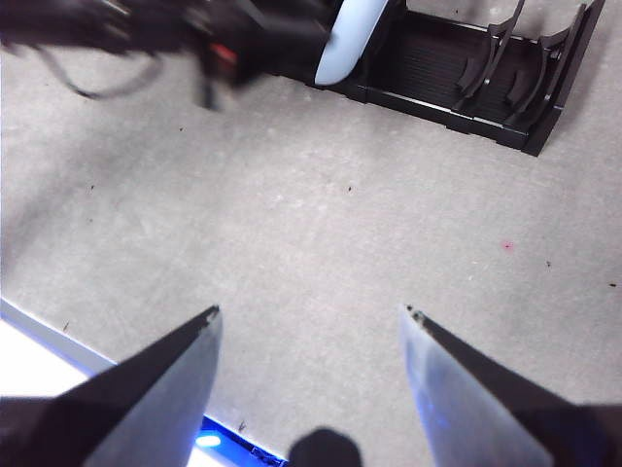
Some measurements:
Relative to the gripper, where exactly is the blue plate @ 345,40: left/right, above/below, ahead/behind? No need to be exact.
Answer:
right by 1 inch, up by 3 inches and forward by 11 inches
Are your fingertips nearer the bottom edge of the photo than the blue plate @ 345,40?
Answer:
yes
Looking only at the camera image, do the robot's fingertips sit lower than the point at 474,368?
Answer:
no
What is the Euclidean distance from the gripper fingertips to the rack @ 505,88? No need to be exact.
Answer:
16 inches
